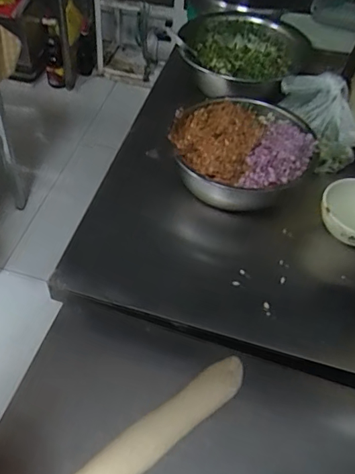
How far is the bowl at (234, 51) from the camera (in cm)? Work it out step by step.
Endpoints: (173, 40), (311, 46)
True span ≈ 29.5 cm
Apparent span = √((311 − 173)² + (46 − 40)²) = 138 px
Focal length ≈ 450 px
Depth = focal length × true span / apparent span = 450 × 29.5 / 138 = 96.2 cm
